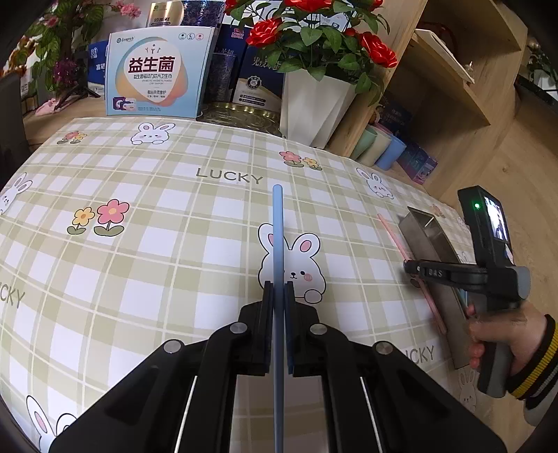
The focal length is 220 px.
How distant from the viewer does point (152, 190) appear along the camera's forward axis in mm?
224

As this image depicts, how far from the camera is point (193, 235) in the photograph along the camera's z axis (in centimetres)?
20.3

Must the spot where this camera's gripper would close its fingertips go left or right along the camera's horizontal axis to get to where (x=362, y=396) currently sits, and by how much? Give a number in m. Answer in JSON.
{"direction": "right", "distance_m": 0.024}

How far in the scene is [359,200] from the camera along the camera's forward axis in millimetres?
349

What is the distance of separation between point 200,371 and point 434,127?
3.003 ft

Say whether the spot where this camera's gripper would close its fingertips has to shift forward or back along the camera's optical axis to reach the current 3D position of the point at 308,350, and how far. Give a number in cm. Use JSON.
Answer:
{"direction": "back", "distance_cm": 5.9}

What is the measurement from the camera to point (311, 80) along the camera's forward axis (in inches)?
13.00

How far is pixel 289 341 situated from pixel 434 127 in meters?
0.89

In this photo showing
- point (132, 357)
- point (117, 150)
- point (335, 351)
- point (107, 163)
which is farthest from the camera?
point (117, 150)

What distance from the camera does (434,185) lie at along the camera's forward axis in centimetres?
59.6

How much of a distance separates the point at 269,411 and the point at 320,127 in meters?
0.49

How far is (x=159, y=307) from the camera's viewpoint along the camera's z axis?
14.7cm

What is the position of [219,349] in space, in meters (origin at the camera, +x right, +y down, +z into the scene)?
(-0.020, 0.041, 0.065)

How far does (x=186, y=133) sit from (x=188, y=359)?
1.212 feet

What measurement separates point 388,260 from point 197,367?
0.28 meters

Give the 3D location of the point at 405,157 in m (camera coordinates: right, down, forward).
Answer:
(0.480, -0.280, 0.673)

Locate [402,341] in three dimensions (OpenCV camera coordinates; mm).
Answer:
(141, 124, 190)

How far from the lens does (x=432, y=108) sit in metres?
0.57

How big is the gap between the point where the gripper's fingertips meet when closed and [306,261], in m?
0.10

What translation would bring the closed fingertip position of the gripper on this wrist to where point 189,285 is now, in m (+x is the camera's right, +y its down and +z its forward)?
(-0.075, 0.011, 0.039)

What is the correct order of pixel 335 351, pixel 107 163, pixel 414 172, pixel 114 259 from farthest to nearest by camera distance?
pixel 414 172
pixel 107 163
pixel 114 259
pixel 335 351

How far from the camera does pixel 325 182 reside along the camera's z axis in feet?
1.15

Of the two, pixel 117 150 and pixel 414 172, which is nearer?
pixel 117 150

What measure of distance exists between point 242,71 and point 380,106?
438 mm

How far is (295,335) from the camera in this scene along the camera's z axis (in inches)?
3.01

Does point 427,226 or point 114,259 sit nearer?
point 114,259
